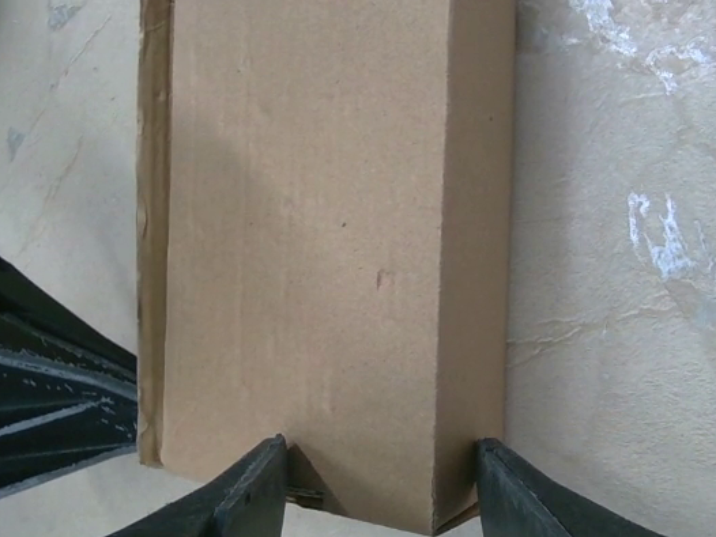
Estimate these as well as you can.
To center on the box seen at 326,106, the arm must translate left.
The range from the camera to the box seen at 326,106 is 14.4 cm.
